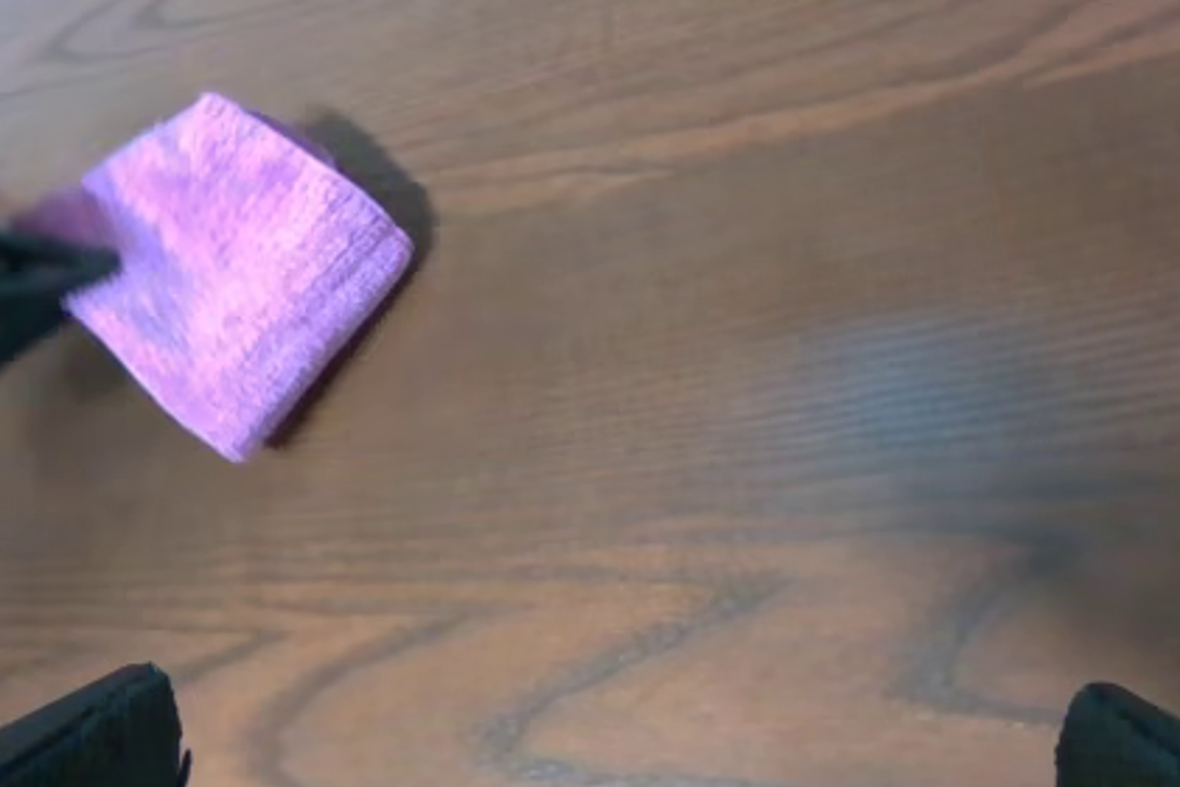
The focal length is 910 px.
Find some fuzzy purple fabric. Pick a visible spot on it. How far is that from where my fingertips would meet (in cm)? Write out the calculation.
Where the fingertips would meet: at (608, 746), depth ≈ 9.5 cm
Fuzzy purple fabric: at (262, 247), depth ≈ 38.5 cm
Ahead = object depth − fingertip depth = 38.5 − 9.5 = 29.0 cm
Right of the fingertips ≈ -14.8 cm
Down from the fingertips ≈ -10.5 cm
Total distance = √(ahead² + right² + down²) = √(29.0² + (-14.8)² + (-10.5)²) = 34.2 cm
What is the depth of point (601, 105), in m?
0.41
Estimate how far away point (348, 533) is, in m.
0.36
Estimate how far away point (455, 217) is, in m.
0.42
